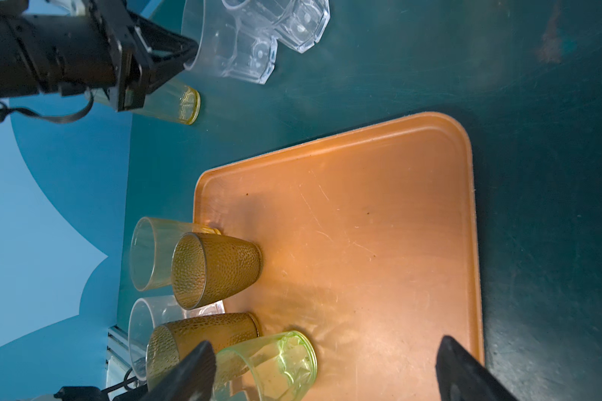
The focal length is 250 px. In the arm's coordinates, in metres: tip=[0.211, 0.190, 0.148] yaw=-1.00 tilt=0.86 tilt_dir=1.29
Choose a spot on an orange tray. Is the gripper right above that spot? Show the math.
Orange tray: pixel (353, 206)
Where the gripper would land: (421, 295)
Gap right in the picture ≈ -0.057 m
Gap up in the picture ≈ 0.072 m
Picture right, in the arm's axes = (cos(yaw), sin(yaw)) = (cos(-1.00), sin(-1.00)) = (0.540, -0.841)
Picture up, in the arm's axes = (-sin(yaw), cos(yaw)) = (0.841, 0.540)
Move = gap right × picture right + gap up × picture up = -0.057 × (0.540, -0.841) + 0.072 × (0.841, 0.540) = (0.030, 0.087) m
New position = tip + move = (0.211, 0.190) + (0.030, 0.087) = (0.241, 0.277) m
Distance to move = √(0.030² + 0.087²) = 0.092 m
Lined up (within 0.02 m)? 0.092 ≥ 0.02, so no
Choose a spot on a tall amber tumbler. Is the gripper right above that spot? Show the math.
Tall amber tumbler: pixel (175, 338)
Where the gripper would land: (421, 295)
Gap right in the picture ≈ -0.191 m
Gap up in the picture ≈ -0.040 m
Picture right, in the arm's axes = (cos(yaw), sin(yaw)) = (cos(-1.00), sin(-1.00)) = (0.540, -0.841)
Picture up, in the arm's axes = (-sin(yaw), cos(yaw)) = (0.841, 0.540)
Move = gap right × picture right + gap up × picture up = -0.191 × (0.540, -0.841) + (-0.040) × (0.841, 0.540) = (-0.137, 0.139) m
New position = tip + move = (0.211, 0.190) + (-0.137, 0.139) = (0.074, 0.329) m
Distance to move = √((-0.137)² + 0.139²) = 0.195 m
Lined up (within 0.02 m)? 0.195 ≥ 0.02, so no
